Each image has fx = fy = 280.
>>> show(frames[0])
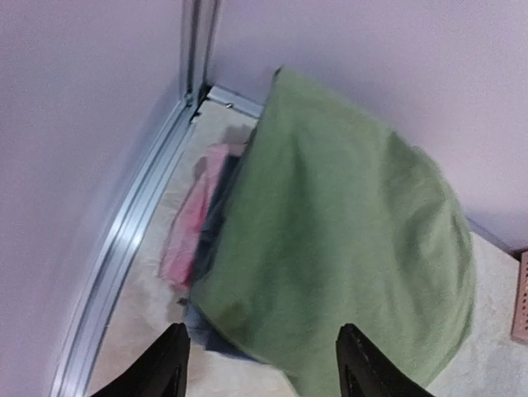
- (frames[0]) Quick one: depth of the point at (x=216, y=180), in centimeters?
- The distance between the lens and the point at (x=216, y=180) is 25.1 cm.
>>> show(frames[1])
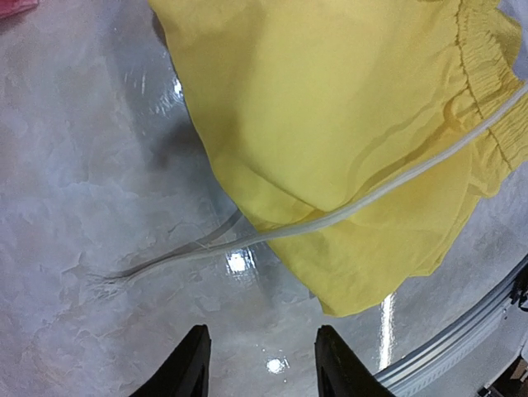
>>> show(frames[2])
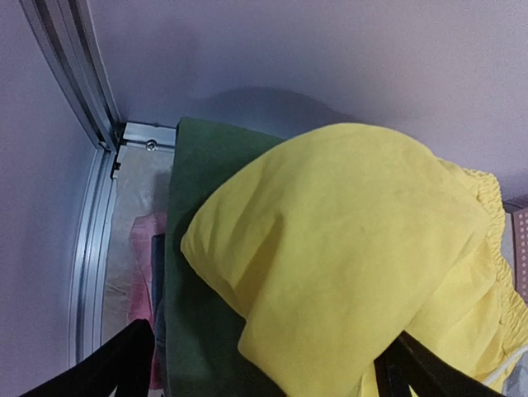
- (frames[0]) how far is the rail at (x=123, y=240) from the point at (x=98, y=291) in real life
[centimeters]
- In the real scene, the point at (x=98, y=291) and the rail at (x=123, y=240) are separated by 6.4 cm, point to point.
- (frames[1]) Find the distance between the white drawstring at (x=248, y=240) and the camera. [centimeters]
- The depth of the white drawstring at (x=248, y=240) is 18.1 cm.
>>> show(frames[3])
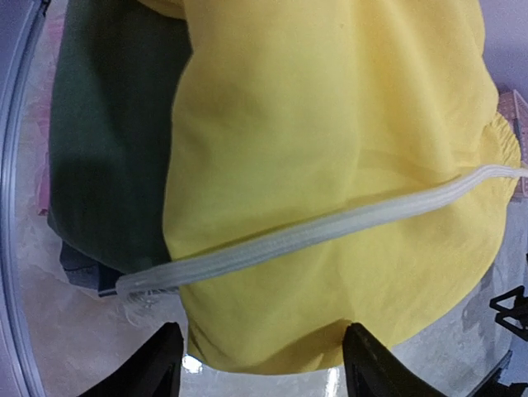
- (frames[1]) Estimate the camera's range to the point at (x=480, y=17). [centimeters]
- The photo places the point at (x=480, y=17) at a depth of 14.2 cm.
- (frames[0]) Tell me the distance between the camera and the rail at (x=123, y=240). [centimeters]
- The camera is separated from the rail at (x=123, y=240) by 28.1 cm.
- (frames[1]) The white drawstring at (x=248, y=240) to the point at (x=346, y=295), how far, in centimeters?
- The 3D distance between the white drawstring at (x=248, y=240) and the point at (x=346, y=295) comes to 7.3 cm.
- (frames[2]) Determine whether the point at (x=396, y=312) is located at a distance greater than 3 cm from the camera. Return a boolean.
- true
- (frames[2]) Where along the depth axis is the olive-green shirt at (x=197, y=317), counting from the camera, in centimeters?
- The olive-green shirt at (x=197, y=317) appears at a camera distance of 14.5 cm.
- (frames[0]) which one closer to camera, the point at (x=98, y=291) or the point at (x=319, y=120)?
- Of the point at (x=98, y=291) and the point at (x=319, y=120), nearest the camera position is the point at (x=319, y=120).
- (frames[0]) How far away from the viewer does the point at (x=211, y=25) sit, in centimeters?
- The distance between the lens and the point at (x=211, y=25) is 26.9 cm.
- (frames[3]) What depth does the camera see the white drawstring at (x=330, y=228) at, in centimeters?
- The estimated depth of the white drawstring at (x=330, y=228) from the camera is 6.6 cm.
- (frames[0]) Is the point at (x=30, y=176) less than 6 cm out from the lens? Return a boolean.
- false
